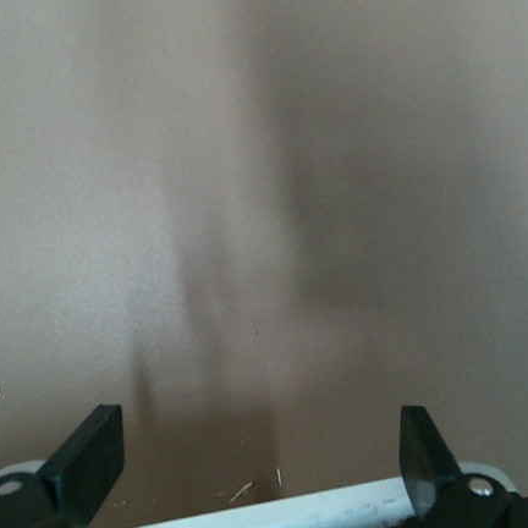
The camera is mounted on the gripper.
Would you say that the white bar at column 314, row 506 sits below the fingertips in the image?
Yes.
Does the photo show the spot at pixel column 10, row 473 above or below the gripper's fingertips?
Below.
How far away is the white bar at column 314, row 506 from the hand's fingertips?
3.3 cm.
